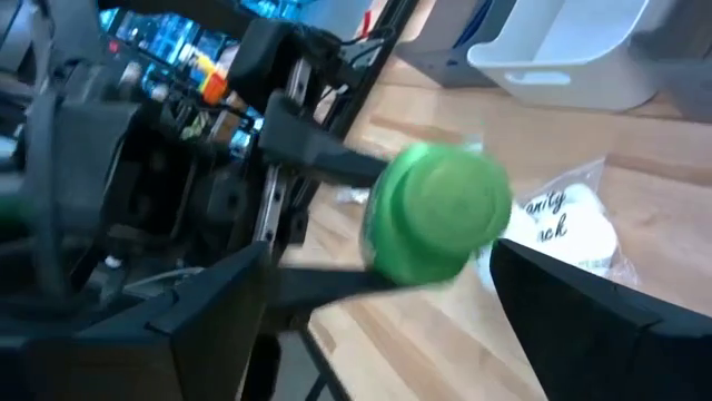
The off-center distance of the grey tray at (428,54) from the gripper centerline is 7.2 cm to the right.
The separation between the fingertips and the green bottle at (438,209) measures 3.7 cm.
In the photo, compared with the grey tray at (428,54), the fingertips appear lower.
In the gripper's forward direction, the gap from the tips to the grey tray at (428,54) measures 34.2 cm.
